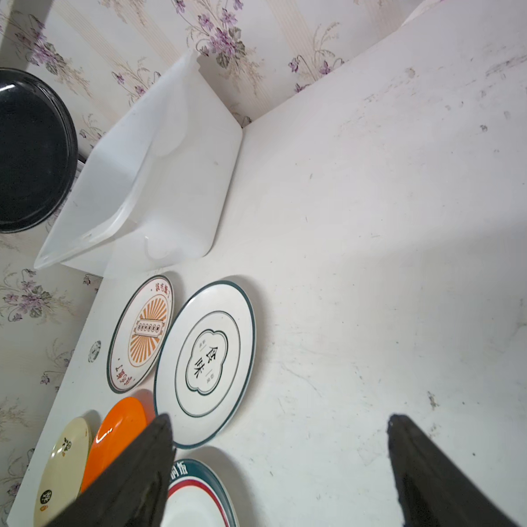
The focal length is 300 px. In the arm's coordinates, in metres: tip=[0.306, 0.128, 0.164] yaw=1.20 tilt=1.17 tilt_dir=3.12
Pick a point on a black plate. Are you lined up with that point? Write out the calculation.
Black plate: at (4, 130)
Where the gripper would land, going straight down: (420, 447)
Offset right in the picture ≈ -0.273 m
Offset up in the picture ≈ 0.268 m
Picture right, in the arm's axes = (cos(yaw), sin(yaw)) = (cos(1.20), sin(1.20)) = (0.362, 0.932)
Picture up, in the arm's axes = (-sin(yaw), cos(yaw)) = (-0.932, 0.362)
Move = offset right * picture right + offset up * picture up = -0.273 * (0.362, 0.932) + 0.268 * (-0.932, 0.362) = (-0.349, -0.157) m
Goal = tip + move = (0.306, 0.128) + (-0.349, -0.157) = (-0.043, -0.029) m
Distance to move = sqrt((-0.349)^2 + (-0.157)^2) = 0.383 m
Lined up (within 0.02 m)? 0.383 >= 0.02, so no
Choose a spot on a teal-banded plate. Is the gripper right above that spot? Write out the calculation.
Teal-banded plate: at (197, 496)
Where the gripper would land, going straight down: (420, 447)
Offset right in the picture ≈ -0.216 m
Offset up in the picture ≈ -0.032 m
Picture right, in the arm's axes = (cos(yaw), sin(yaw)) = (cos(1.20), sin(1.20)) = (0.362, 0.932)
Picture up, in the arm's axes = (-sin(yaw), cos(yaw)) = (-0.932, 0.362)
Move = offset right * picture right + offset up * picture up = -0.216 * (0.362, 0.932) + (-0.032) * (-0.932, 0.362) = (-0.048, -0.213) m
Goal = tip + move = (0.306, 0.128) + (-0.048, -0.213) = (0.258, -0.085) m
Distance to move = sqrt((-0.048)^2 + (-0.213)^2) = 0.218 m
Lined up (within 0.02 m)? 0.218 >= 0.02, so no
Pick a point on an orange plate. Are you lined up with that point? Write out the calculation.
Orange plate: at (124, 423)
Where the gripper would land, going straight down: (420, 447)
Offset right in the picture ≈ -0.385 m
Offset up in the picture ≈ 0.039 m
Picture right, in the arm's axes = (cos(yaw), sin(yaw)) = (cos(1.20), sin(1.20)) = (0.362, 0.932)
Picture up, in the arm's axes = (-sin(yaw), cos(yaw)) = (-0.932, 0.362)
Move = offset right * picture right + offset up * picture up = -0.385 * (0.362, 0.932) + 0.039 * (-0.932, 0.362) = (-0.176, -0.345) m
Goal = tip + move = (0.306, 0.128) + (-0.176, -0.345) = (0.130, -0.217) m
Distance to move = sqrt((-0.176)^2 + (-0.345)^2) = 0.387 m
Lined up (within 0.02 m)? 0.387 >= 0.02, so no
